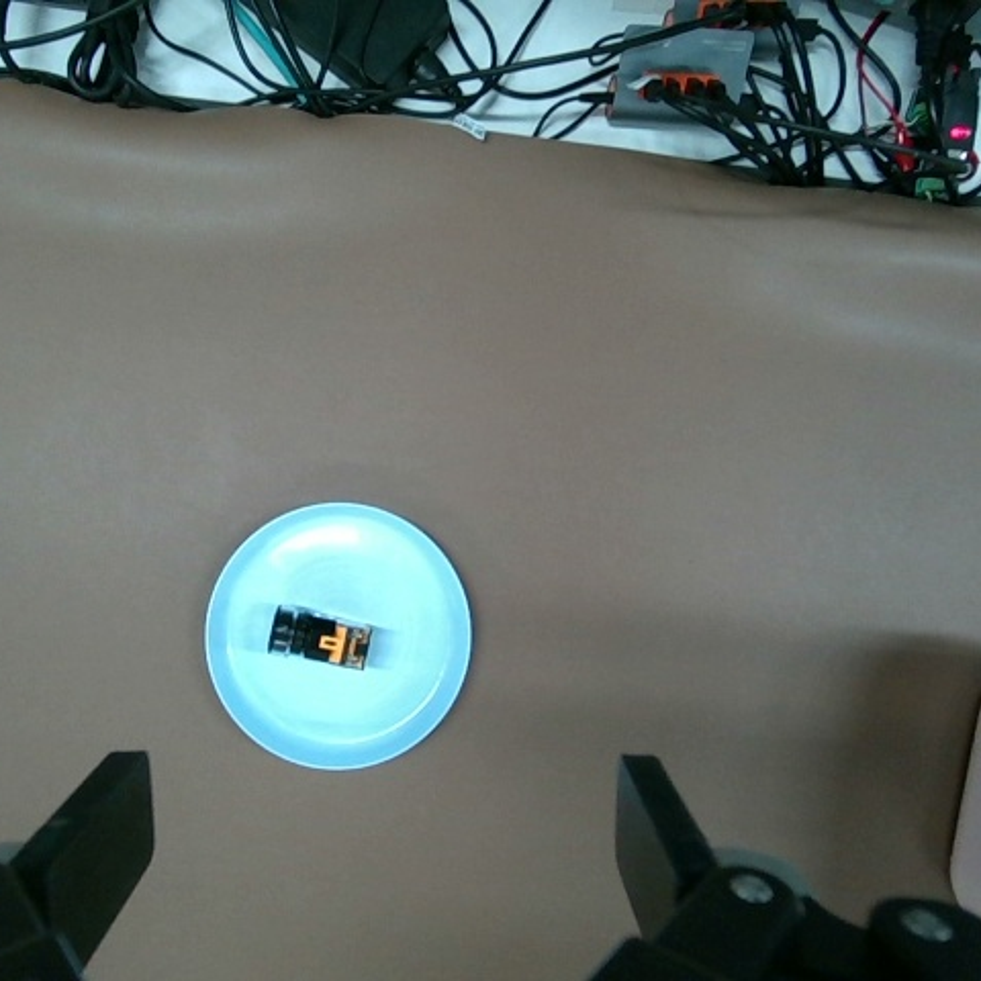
Prompt: Moving forward 70 cm along where it's aimed, does the hand stay short of the light blue plate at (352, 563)? Yes or no?
Response: no

Prompt: is the light blue plate left of the jaws
Yes or no?
Response: yes

